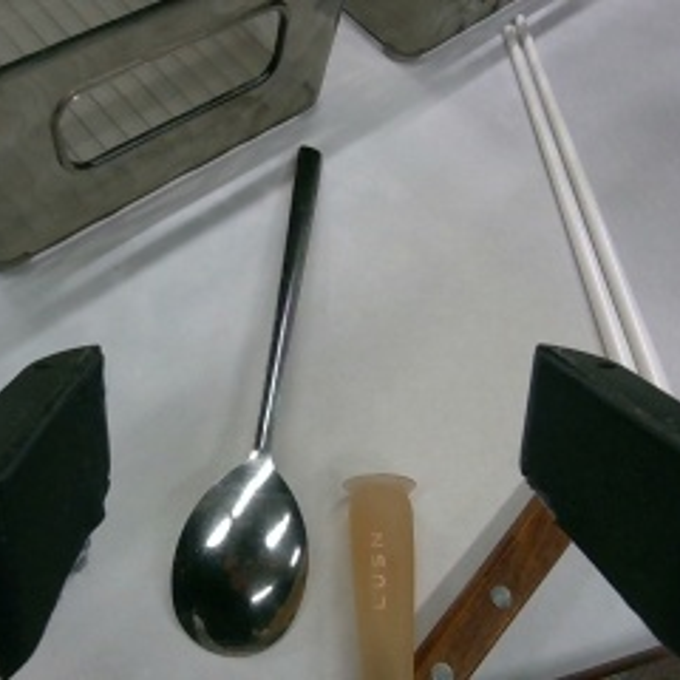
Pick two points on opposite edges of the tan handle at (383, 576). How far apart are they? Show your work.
Physical size ≈ 1.6 cm
Edges: (352, 576), (412, 576)
Size in the image = 412 - 352 = 60 px
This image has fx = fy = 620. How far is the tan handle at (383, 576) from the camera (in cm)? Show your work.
Depth = focal length * physical size / size in the image = 620 * 1.6 / 60 = 16.5 cm
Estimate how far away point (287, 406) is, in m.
0.20
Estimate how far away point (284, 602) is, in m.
0.17
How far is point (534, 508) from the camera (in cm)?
18.7
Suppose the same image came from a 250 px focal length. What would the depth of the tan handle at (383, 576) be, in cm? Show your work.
Depth = focal length * physical size / size in the image = 250 * 1.6 / 60 = 6.7 cm
